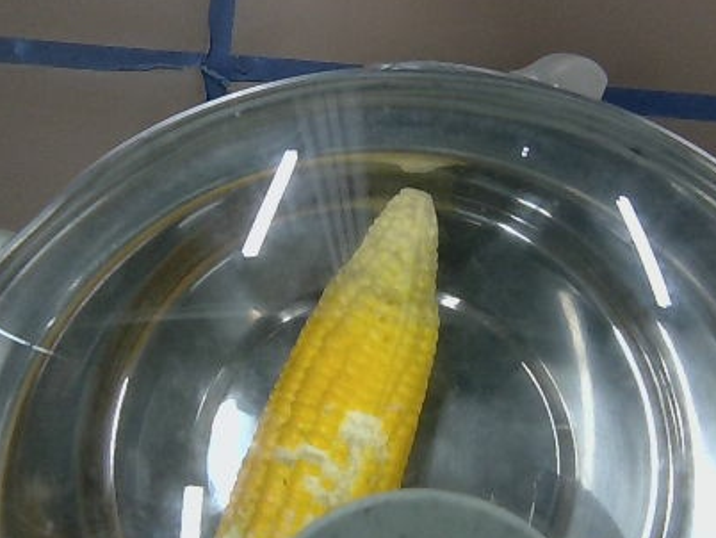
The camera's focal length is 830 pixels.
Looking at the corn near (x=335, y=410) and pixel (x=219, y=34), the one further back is pixel (x=219, y=34).
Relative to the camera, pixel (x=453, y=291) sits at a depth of 29.2 cm.
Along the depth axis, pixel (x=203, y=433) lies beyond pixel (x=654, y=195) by 8.1 cm.
